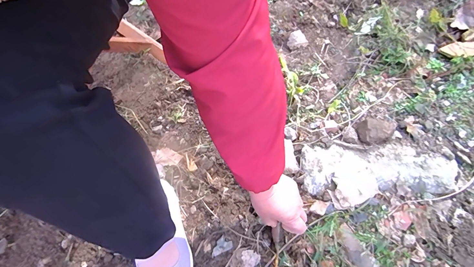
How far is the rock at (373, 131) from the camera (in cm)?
60.4
